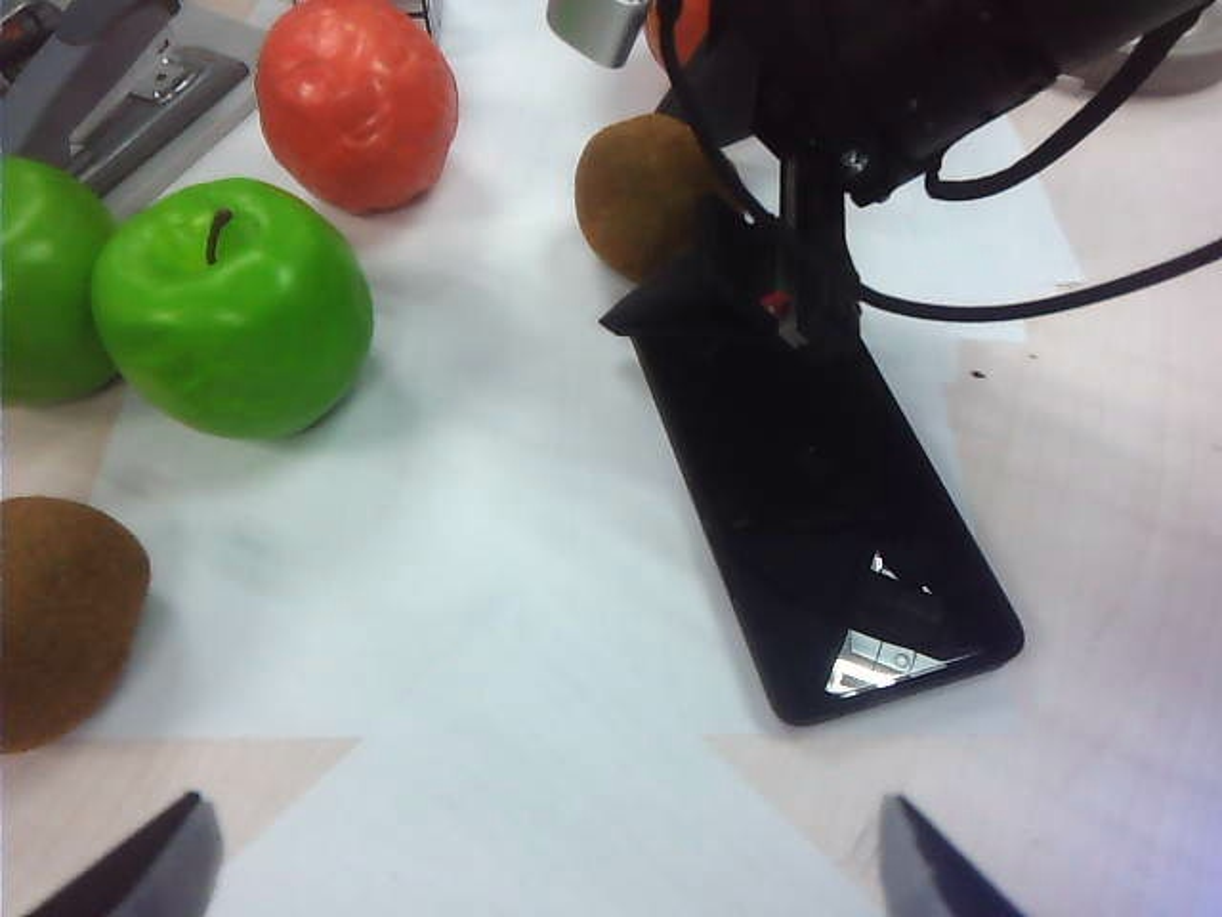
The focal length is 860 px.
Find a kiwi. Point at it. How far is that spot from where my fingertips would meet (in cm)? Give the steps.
Where the fingertips would meet: pixel (542, 808), depth ~ 9.5 cm
Kiwi: pixel (73, 568), depth ~ 23.4 cm
Forward = object depth - fingertip depth = 23.4 - 9.5 = 13.9 cm
Right of the fingertips ~ -14.0 cm
Down from the fingertips ~ -0.9 cm
Total distance = sqrt(forward**2 + right**2 + down**2) = sqrt(13.9**2 + (-14.0)**2 + (-0.9)**2) = 19.7 cm
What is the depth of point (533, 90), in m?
0.41
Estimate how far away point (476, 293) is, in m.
0.34
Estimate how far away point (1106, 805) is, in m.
0.25
